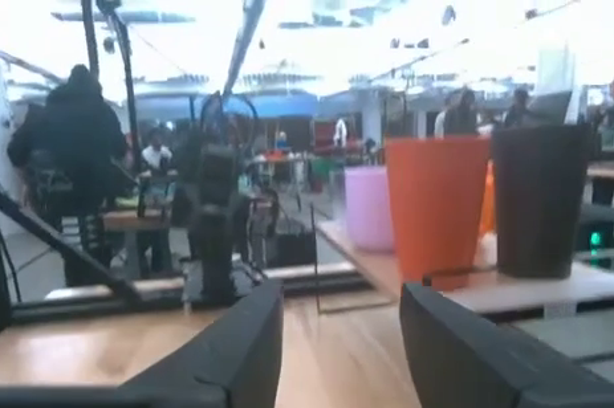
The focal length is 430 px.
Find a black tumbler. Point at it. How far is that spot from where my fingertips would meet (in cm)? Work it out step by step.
Where the fingertips would meet: pixel (346, 311), depth: about 10.9 cm
Black tumbler: pixel (541, 154), depth: about 33.2 cm
Forward = object depth - fingertip depth = 33.2 - 10.9 = 22.3 cm
Right of the fingertips: about 17.3 cm
Down from the fingertips: about -8.4 cm
Straight-line distance = sqrt(forward^2 + right^2 + down^2) = sqrt(22.3^2 + 17.3^2 + (-8.4)^2) = 29.4 cm
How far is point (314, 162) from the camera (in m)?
4.088
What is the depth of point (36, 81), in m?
4.169
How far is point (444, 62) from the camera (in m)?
4.307
